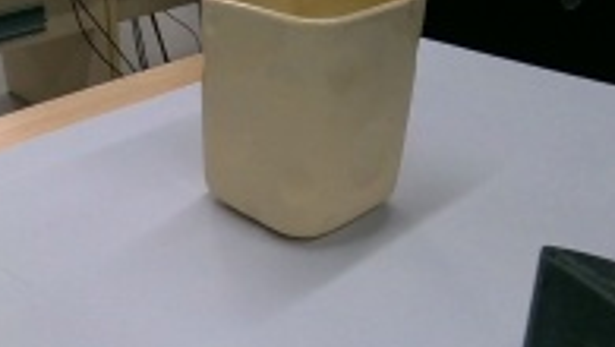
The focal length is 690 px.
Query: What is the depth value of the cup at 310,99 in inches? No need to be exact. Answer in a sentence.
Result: The cup at 310,99 appears at a camera distance of 12 in.
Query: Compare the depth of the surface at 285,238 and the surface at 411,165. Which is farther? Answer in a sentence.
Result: Between the surface at 411,165 and the surface at 285,238, the one that lies farther from the camera is the surface at 411,165.
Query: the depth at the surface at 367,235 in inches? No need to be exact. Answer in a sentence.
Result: From the viewpoint of this photo, the surface at 367,235 is 14 in away.
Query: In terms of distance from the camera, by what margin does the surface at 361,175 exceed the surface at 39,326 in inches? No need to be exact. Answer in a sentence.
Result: Behind the surface at 39,326, at a greater camera distance, sits the surface at 361,175, by 3 in.
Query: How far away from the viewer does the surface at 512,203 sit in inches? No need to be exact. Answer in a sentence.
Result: In camera coordinates, the surface at 512,203 has a depth of 15 in.
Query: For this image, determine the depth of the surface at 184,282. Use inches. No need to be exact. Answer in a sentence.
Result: The depth at the surface at 184,282 is 12 in.
